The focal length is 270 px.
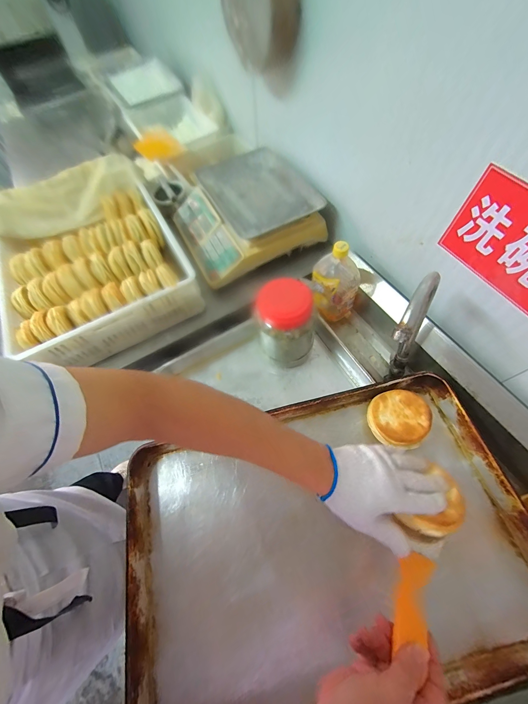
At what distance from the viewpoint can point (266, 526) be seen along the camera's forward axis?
18.56 inches

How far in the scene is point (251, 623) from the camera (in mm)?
410

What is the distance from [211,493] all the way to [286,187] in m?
0.782

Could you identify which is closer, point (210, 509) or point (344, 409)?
point (210, 509)

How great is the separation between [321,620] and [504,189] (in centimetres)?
68.8

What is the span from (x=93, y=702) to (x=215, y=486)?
4.460ft

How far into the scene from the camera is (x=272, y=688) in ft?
1.250

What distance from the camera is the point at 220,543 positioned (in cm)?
46.5

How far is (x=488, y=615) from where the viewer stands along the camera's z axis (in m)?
0.395

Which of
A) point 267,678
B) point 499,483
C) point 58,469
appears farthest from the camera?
point 58,469

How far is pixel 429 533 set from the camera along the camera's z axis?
0.369m

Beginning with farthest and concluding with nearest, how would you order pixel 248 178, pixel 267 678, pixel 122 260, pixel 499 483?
pixel 248 178 → pixel 122 260 → pixel 499 483 → pixel 267 678

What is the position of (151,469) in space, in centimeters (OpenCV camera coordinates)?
(-21.8, 22.6, 52.3)

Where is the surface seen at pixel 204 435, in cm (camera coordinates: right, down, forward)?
(-7.2, 10.1, 32.7)

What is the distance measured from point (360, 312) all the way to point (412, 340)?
0.679 ft

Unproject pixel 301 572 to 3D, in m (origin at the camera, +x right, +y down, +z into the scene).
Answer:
(0.060, 0.355, 0.436)

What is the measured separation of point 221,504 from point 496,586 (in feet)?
1.446

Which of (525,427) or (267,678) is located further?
(525,427)

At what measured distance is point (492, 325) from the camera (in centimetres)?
48.9

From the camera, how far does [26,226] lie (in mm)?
982

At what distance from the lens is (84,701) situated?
1.051 meters

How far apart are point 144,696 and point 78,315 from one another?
0.657 meters

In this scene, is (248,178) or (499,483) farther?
(248,178)
